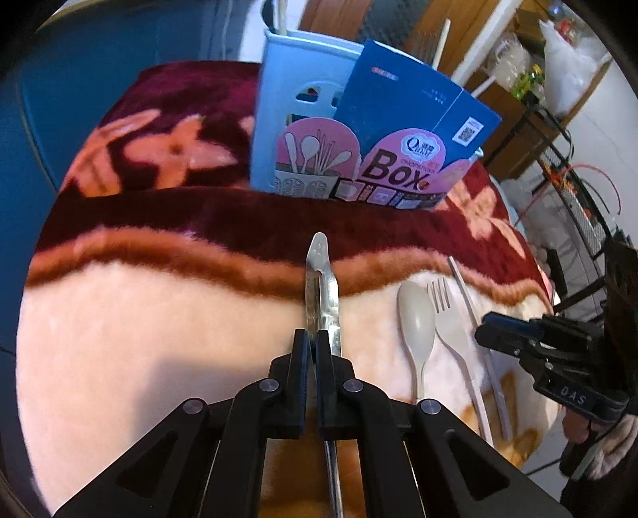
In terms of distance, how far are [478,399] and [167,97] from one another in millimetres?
416

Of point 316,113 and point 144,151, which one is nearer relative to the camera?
point 316,113

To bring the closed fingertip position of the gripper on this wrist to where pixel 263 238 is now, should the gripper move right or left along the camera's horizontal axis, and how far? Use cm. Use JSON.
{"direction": "left", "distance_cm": 3.0}

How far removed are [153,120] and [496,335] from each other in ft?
1.154

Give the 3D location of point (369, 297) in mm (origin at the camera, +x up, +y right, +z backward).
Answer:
(-16, 35, -149)

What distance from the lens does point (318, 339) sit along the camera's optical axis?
110mm

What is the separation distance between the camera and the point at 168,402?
93mm

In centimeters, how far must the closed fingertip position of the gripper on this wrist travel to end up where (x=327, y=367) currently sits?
4.2

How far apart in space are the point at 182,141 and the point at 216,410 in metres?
0.205

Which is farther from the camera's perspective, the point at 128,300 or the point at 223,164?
the point at 223,164

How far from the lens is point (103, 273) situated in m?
0.107

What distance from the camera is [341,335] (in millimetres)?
134

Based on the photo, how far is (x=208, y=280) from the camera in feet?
0.414

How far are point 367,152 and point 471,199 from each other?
23.7 cm

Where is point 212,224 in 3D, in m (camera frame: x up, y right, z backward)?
(0.030, -0.062, -0.141)

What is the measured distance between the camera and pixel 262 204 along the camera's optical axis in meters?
0.157

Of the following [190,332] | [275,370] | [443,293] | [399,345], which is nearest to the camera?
[275,370]

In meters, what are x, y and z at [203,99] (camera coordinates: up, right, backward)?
(0.192, -0.122, -0.203)

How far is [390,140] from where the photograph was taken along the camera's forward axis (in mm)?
130

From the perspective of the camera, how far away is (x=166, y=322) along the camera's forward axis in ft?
0.361

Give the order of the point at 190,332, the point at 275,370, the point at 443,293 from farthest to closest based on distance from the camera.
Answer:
1. the point at 443,293
2. the point at 190,332
3. the point at 275,370

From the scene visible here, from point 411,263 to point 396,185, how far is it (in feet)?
0.193

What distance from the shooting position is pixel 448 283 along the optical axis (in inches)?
6.91

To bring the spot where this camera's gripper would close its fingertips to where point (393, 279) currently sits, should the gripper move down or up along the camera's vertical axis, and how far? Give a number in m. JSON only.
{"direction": "up", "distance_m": 0.030}

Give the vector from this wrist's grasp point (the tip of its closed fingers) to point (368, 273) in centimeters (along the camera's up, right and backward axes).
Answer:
(3.4, 3.6, -2.6)

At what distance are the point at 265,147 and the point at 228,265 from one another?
0.077 metres

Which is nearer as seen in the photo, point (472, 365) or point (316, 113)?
point (316, 113)
